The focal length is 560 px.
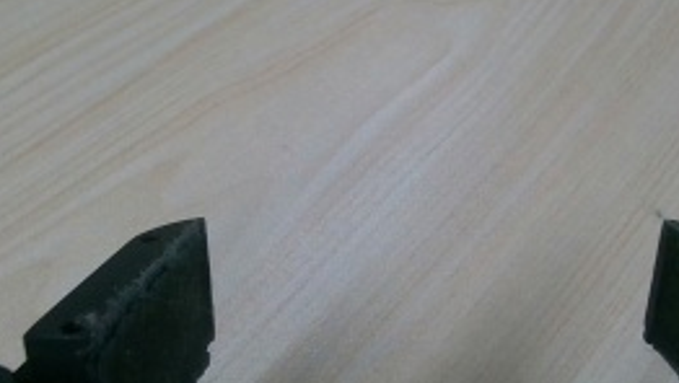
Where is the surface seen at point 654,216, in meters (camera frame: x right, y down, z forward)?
(0.083, 0.006, 0.142)

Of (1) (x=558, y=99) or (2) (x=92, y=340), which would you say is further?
(1) (x=558, y=99)

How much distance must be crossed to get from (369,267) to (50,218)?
8.0 cm

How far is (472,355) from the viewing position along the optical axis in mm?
125

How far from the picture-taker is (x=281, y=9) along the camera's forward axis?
18.1cm

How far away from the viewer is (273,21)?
7.02 inches

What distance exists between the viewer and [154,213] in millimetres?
145

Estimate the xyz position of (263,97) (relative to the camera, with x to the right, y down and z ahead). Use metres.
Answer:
(-0.021, -0.027, 0.163)

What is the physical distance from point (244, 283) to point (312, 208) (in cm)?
2.6

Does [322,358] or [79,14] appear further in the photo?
[79,14]

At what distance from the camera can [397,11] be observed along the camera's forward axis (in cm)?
18.1

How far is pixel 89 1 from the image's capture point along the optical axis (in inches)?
7.22

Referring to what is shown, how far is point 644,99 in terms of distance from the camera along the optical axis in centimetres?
16.2

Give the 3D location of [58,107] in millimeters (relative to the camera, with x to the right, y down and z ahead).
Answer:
(-78, -23, 162)

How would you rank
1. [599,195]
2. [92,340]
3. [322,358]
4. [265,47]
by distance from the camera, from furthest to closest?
[265,47] → [599,195] → [322,358] → [92,340]

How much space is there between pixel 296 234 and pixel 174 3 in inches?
3.58

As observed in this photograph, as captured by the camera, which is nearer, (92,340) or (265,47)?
(92,340)

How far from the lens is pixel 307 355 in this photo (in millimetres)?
126

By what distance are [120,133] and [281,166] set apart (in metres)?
0.04

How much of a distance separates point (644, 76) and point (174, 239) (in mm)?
149

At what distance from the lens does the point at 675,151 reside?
15.3 cm

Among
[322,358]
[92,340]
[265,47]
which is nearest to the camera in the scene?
[92,340]
